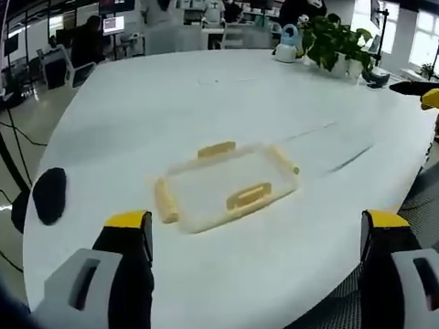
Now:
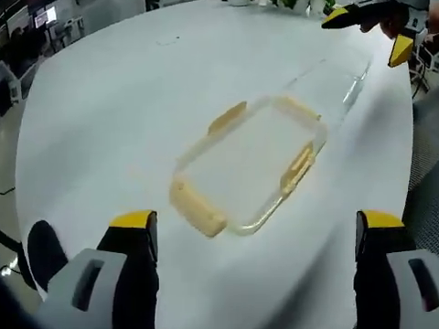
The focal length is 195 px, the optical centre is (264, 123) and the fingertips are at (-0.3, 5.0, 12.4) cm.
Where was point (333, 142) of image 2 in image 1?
[299, 193]
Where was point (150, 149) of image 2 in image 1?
[155, 156]
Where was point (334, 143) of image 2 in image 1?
[299, 195]
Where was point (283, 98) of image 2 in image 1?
[270, 148]
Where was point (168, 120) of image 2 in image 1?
[178, 141]
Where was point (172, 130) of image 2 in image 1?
[177, 148]
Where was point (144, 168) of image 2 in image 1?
[145, 166]
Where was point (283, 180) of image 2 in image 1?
[229, 203]
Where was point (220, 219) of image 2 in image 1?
[173, 212]
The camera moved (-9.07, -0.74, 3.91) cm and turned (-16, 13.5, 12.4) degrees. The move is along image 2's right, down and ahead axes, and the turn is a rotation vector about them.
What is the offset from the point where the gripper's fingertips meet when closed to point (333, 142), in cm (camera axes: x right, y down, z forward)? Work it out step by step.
In image 1: (299, 193)
Lens distortion: small
Corrected for the turn = (299, 193) rotated by (16, -13.5, -12.4) degrees = (260, 132)
Parallax in x = 260 - 333 = -73 px
Pixels from centre = 260 - 264 = -4 px
Depth = (focal length × move right - pixels from centre × move ahead) / parallax = (195 × (-9.07) - (-4) × 3.91) / (-73) = (-1768.65 - (-15.64)) / (-73) = -1753.01 / (-73) = 24.0 cm
Right of the camera ≈ 8.9 cm
Down from the camera ≈ 2.5 cm
From the fingertips = (right, down, depth) - fingertips = (8.9, 2.5, 24.0) - (-0.3, 5.0, 12.4) = (9.2, -2.5, 11.6) cm
Would the fingertips close on that exact spot? no
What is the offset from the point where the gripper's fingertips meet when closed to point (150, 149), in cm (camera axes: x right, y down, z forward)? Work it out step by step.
In image 1: (155, 156)
Lens distortion: large, but it has little effect on this depth
Corrected for the turn = (155, 156) rotated by (16, -13.5, -12.4) degrees = (94, 134)
Parallax in x = 94 - 150 = -56 px
Pixels from centre = 94 - 264 = -170 px
Depth = (focal length × move right - pixels from centre × move ahead) / parallax = (195 × (-9.07) - (-170) × 3.91) / (-56) = (-1768.65 - (-664.7)) / (-56) = -1103.95 / (-56) = 19.7 cm
Right of the camera ≈ -13.4 cm
Down from the camera ≈ 3.1 cm
From the fingertips = (right, down, depth) - fingertips = (-13.4, 3.1, 19.7) - (-0.3, 5.0, 12.4) = (-13.1, -1.9, 7.3) cm
Would the fingertips close on that exact spot? no
